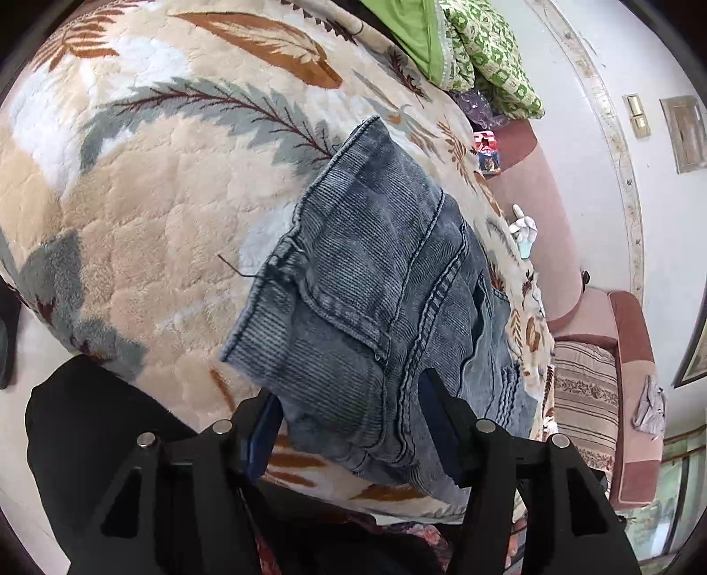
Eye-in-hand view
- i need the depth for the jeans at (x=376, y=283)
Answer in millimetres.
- 124 millimetres.
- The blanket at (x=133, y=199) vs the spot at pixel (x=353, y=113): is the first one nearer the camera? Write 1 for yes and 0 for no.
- 1
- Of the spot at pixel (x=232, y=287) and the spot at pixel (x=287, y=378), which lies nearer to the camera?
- The spot at pixel (x=287, y=378).
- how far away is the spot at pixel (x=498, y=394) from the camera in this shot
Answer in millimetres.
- 267 millimetres.
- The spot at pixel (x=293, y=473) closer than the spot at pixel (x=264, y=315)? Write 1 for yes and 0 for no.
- 0
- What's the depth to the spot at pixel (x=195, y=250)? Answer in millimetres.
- 99 millimetres.
